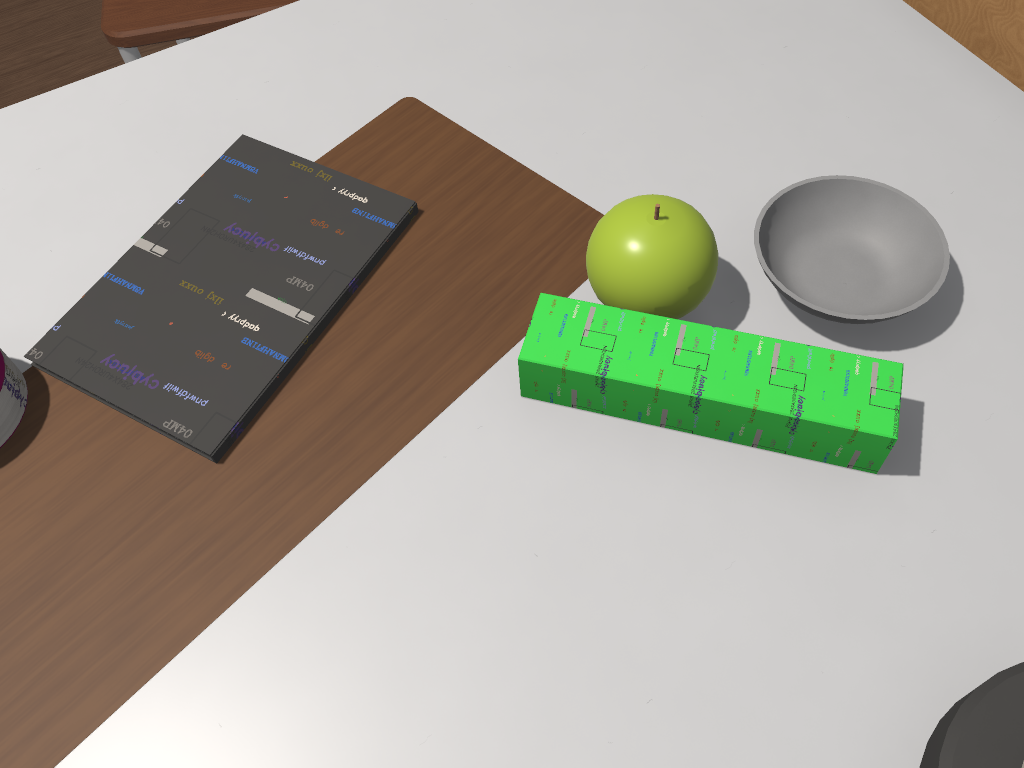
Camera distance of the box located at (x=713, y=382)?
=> ~48.3 cm
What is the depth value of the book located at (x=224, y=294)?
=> ~57.1 cm
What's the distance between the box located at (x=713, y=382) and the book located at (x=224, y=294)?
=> ~30.0 cm
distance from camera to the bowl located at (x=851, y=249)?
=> ~57.2 cm
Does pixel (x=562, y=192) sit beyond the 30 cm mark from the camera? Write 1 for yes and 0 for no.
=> 1
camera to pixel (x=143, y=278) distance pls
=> ~58.1 cm
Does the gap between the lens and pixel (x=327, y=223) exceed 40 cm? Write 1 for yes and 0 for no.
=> 1
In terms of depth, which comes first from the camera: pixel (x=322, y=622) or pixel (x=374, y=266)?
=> Pixel (x=322, y=622)
